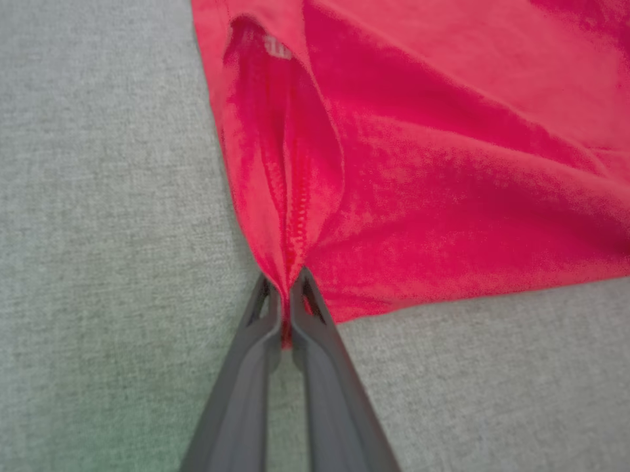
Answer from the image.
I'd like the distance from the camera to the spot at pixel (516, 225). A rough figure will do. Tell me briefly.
Somewhere near 14 centimetres.
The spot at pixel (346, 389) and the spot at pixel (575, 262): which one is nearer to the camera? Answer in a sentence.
That would be the spot at pixel (346, 389).
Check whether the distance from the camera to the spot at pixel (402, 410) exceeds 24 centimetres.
no
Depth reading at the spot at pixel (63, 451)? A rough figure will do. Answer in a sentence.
It's roughly 7 centimetres from the lens.
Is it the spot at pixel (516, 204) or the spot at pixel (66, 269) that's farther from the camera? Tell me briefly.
the spot at pixel (516, 204)
